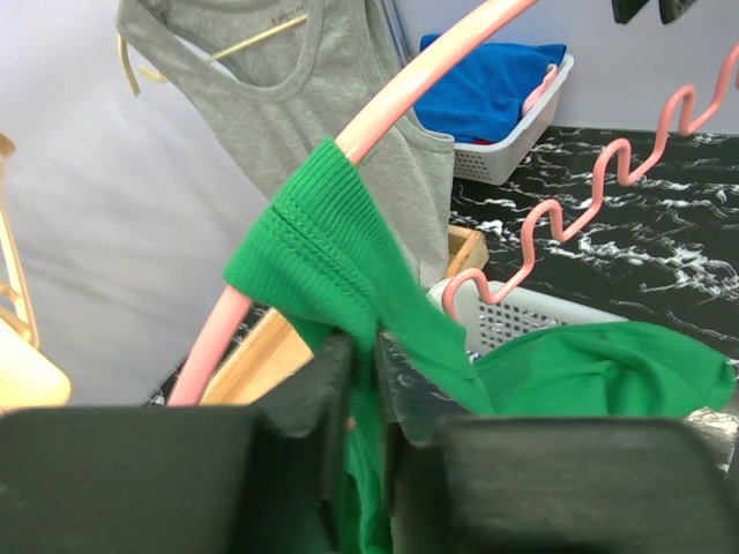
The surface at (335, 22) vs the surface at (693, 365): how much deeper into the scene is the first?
2 inches.
